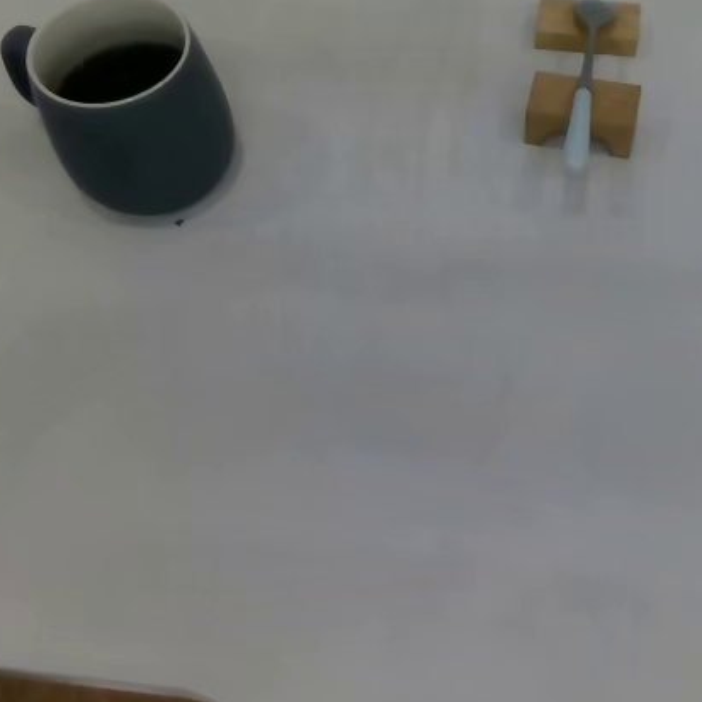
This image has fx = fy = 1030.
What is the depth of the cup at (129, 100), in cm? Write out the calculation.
Actual size ≈ 8.6 cm
Edges: (53, 142), (208, 59)
Apparent size = √((208 − 53)² + (142 − 59)²) = 176 px
Distance from the camera = focal length × actual size / apparent size = 1030 × 8.6 / 176 = 50.3 cm
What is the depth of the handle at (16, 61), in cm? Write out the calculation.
Actual size ≈ 3.2 cm
Edges: (16, 88), (18, 26)
Apparent size = √((18 − 16)² + (88 − 26)²) = 62 px
Distance from the camera = focal length × actual size / apparent size = 1030 × 3.2 / 62 = 53.2 cm
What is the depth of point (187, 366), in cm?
51.2
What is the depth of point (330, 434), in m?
0.495
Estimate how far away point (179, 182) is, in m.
0.539
